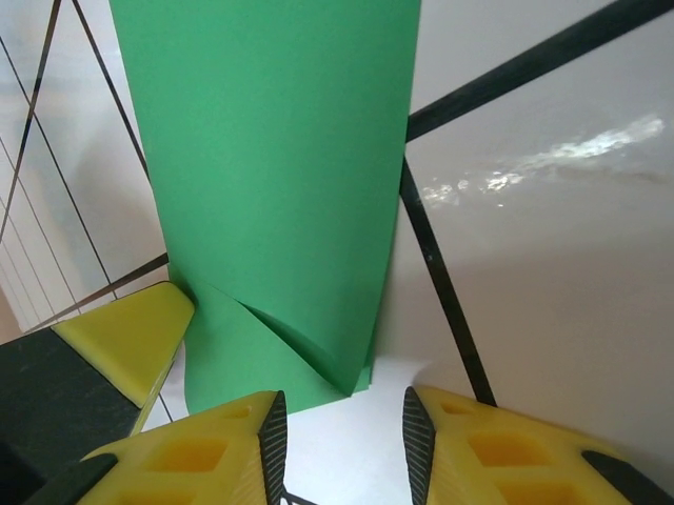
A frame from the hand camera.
Input: does the point at <98, 303> sit further than 530 millimetres away from the lens
Output: nope
Input: what is distance of the point at <173, 369> to the camera
Tell me briefly.
Output: Close to 199 millimetres.
Input: Please verify whether the lens is less than 200 millimetres from the point at <280, 239>.
Output: yep
